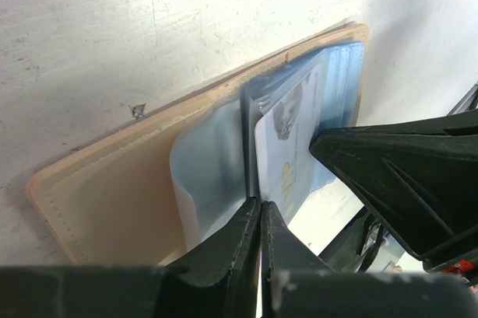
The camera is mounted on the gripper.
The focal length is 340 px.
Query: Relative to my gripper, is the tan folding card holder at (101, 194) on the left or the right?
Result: Left for the tan folding card holder.
